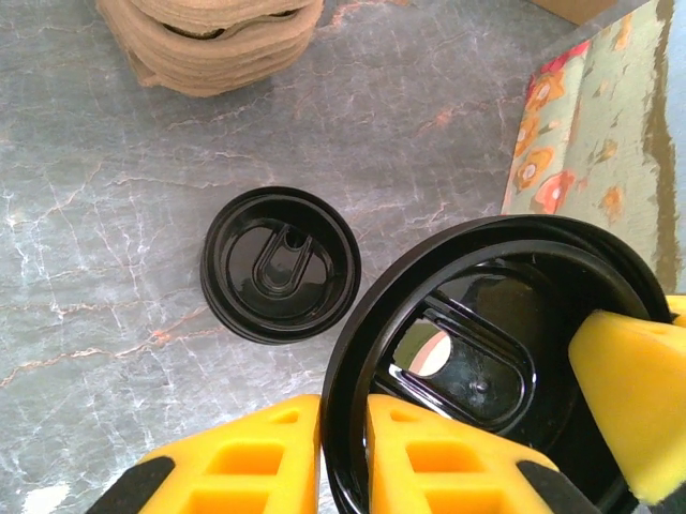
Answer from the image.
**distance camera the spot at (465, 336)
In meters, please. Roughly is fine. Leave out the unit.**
0.11

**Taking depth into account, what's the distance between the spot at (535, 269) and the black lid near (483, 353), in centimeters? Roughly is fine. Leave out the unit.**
3

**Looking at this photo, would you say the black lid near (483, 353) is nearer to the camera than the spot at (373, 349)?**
nope

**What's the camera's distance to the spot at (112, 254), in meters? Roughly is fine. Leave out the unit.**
0.26

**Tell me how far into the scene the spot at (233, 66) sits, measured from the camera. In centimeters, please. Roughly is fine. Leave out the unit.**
21

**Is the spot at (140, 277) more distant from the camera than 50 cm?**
nope

